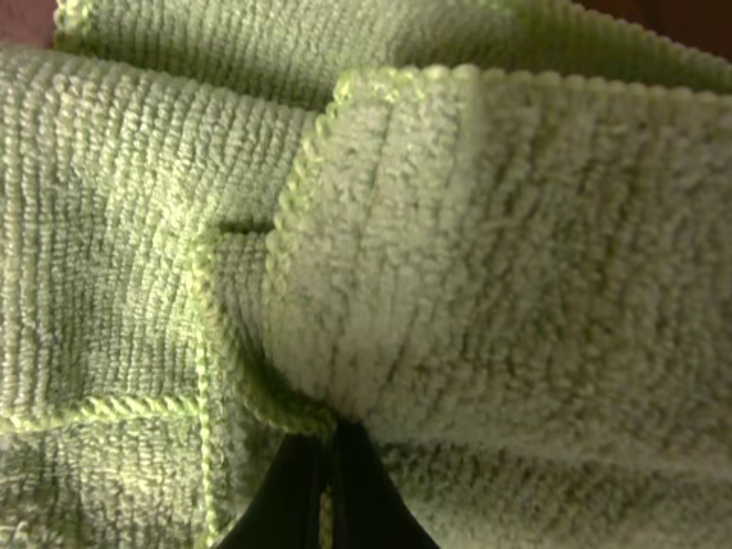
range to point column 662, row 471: 4.0 inches.
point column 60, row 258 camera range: 3.2 inches.
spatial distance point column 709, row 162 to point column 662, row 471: 2.4 inches.
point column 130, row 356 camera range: 3.6 inches.
